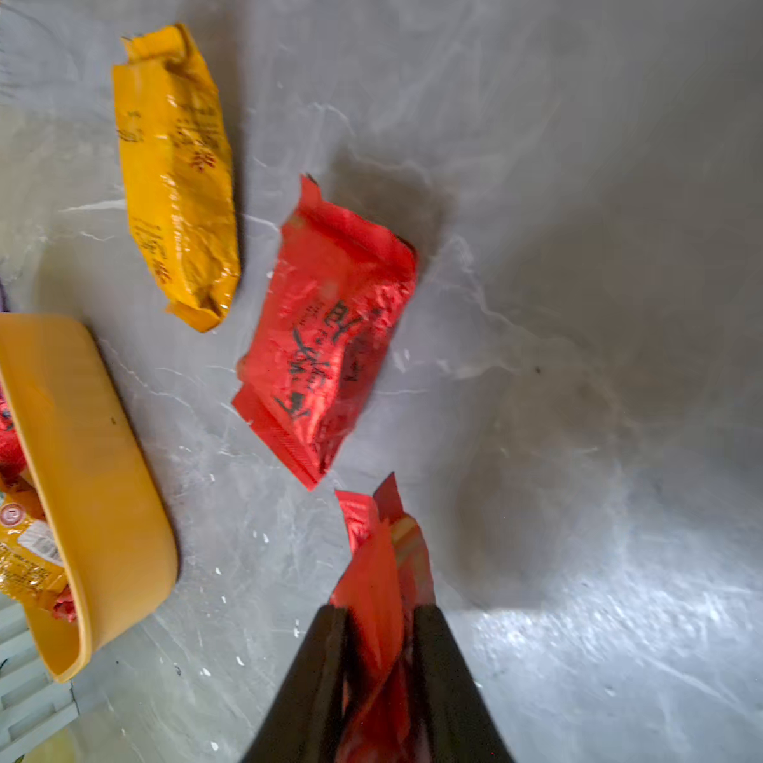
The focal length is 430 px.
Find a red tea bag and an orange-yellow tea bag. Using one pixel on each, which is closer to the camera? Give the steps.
Red tea bag: at (343, 281), depth ≈ 13.6 cm
Orange-yellow tea bag: at (164, 91), depth ≈ 16.3 cm
Depths: 13.6 < 16.3
Answer: red tea bag
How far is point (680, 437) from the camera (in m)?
0.113
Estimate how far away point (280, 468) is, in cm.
21.8
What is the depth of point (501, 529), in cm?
14.8
